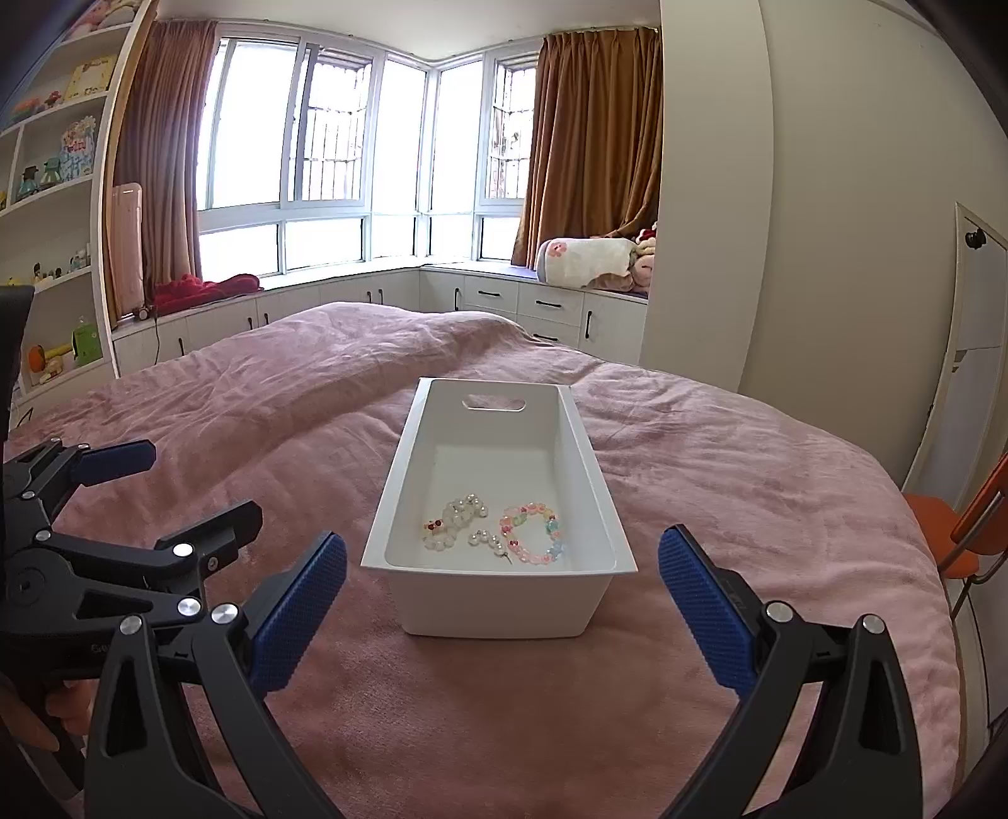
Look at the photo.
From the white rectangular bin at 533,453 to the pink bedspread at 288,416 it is 36 cm.
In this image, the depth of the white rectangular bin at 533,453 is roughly 52 cm.
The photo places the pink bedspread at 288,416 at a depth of 50 cm.
